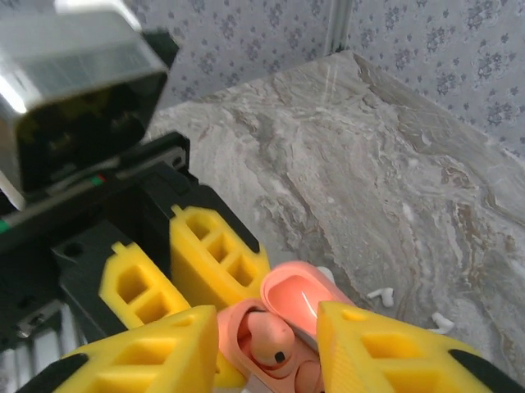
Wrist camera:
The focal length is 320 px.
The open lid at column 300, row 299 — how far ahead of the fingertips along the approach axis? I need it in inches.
approximately 0.6 in
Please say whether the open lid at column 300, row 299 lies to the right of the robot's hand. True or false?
true
